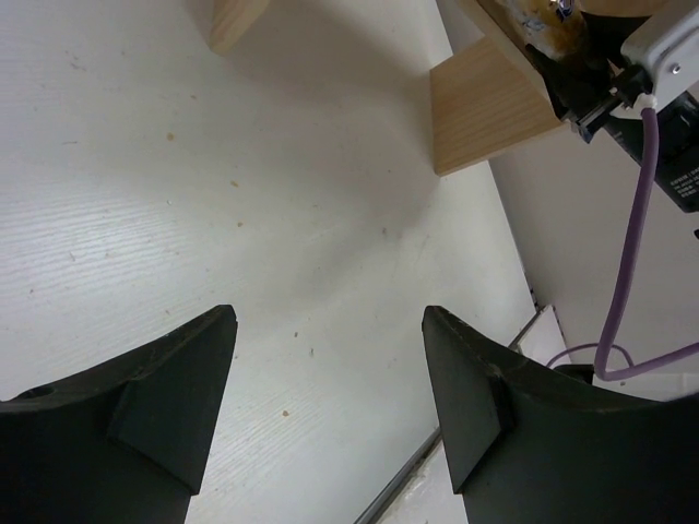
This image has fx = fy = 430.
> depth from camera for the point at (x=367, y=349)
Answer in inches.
19.5 inches, roughly.
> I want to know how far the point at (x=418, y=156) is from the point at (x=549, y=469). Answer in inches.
Just about 24.5 inches.
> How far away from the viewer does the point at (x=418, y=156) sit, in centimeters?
I'd say 64.8 centimeters.
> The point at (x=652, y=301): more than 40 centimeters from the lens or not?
Yes
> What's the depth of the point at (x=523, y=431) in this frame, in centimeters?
That's 6.9 centimeters.
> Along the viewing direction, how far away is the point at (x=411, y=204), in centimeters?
I'd say 61.1 centimeters.
